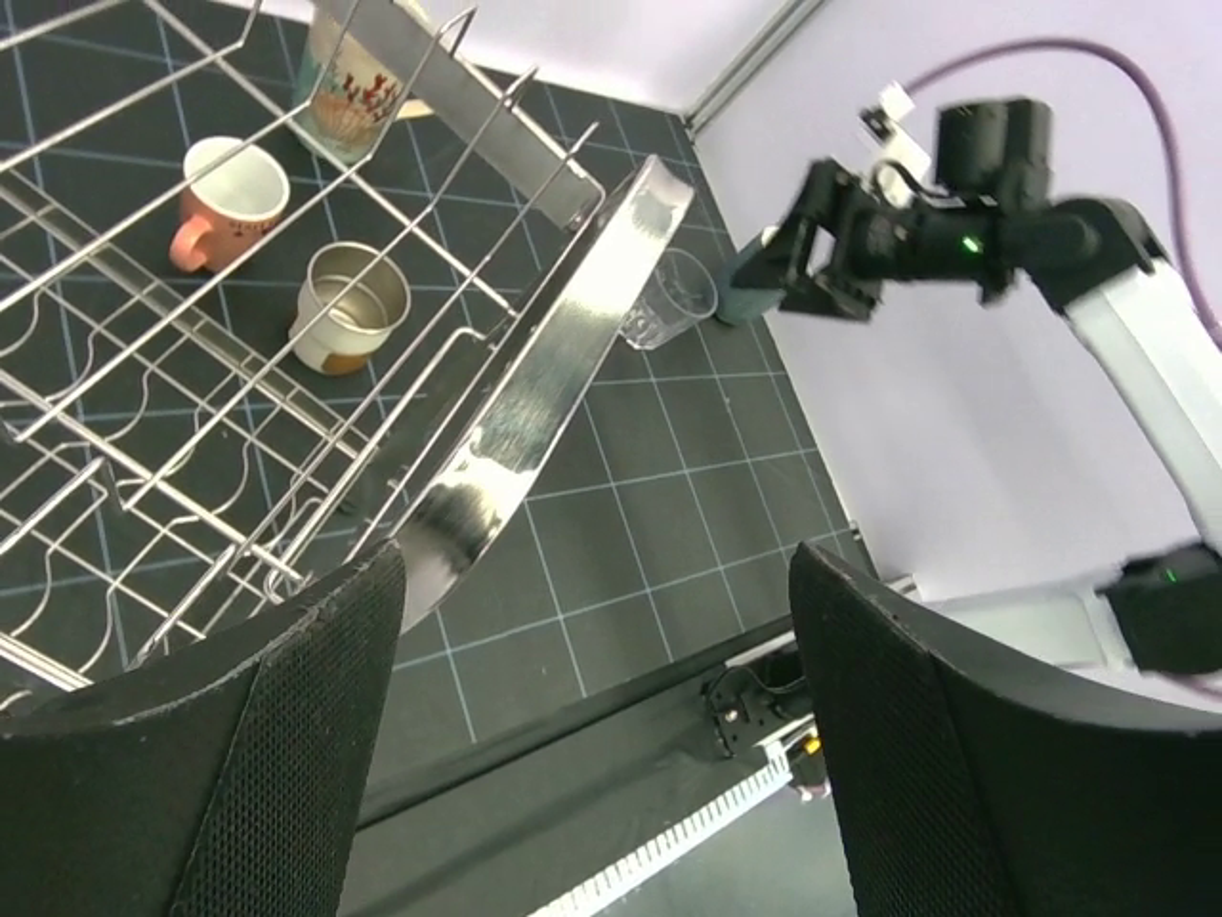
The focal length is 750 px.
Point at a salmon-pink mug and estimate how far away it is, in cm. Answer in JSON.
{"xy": [231, 205], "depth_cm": 52.4}
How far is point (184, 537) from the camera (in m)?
0.476
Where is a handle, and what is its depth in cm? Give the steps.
Pixel: (188, 256)
Edge pixels: (185, 269), (195, 215)
Size in the image = √((195 - 185)² + (269 - 215)²) = 55 px
Actual size ≈ 4.0 cm
Distance = focal length · actual size / size in the image = 750 · 4.0 / 55 = 54.5 cm
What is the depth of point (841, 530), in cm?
93.8
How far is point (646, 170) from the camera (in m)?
0.249
